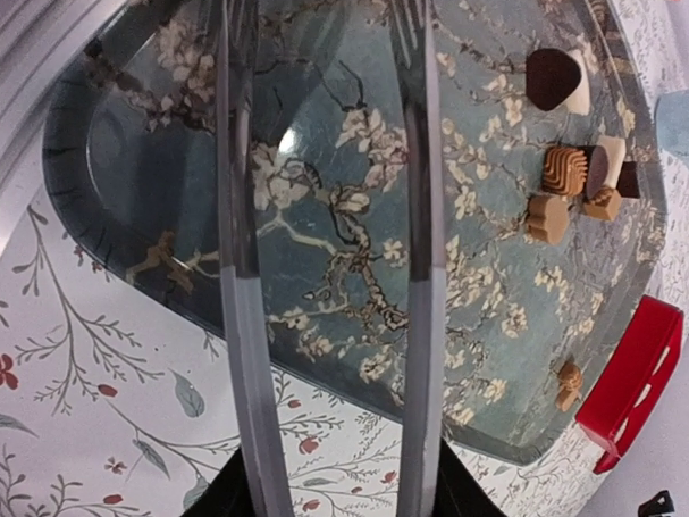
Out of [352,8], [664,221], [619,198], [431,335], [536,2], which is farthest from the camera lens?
[664,221]

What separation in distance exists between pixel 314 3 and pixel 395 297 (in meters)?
0.129

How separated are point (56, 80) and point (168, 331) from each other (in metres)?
0.101

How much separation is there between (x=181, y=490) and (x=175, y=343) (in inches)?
3.48

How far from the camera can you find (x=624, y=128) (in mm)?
249

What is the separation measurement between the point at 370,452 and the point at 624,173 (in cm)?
25.9

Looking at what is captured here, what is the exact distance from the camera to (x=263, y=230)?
140 millimetres

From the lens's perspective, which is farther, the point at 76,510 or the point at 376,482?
the point at 376,482

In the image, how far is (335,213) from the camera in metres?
0.151

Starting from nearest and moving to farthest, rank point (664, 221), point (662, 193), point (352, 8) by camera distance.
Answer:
point (352, 8)
point (662, 193)
point (664, 221)

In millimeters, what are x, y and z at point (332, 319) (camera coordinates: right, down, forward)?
(-5, 26, 166)

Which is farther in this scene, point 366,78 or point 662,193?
point 662,193

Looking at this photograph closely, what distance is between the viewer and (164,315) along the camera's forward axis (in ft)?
0.447

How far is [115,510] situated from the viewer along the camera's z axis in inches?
5.79

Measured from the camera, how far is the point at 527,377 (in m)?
0.266

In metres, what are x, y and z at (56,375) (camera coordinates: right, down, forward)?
(-0.115, 0.047, 0.120)

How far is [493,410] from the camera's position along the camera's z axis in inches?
10.14

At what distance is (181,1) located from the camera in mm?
101

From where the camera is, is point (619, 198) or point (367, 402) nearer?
point (367, 402)

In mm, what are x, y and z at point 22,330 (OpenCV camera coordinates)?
(-122, 28, 110)

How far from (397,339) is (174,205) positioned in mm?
121

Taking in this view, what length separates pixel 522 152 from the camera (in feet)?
0.621

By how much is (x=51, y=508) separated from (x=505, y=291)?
0.281 meters
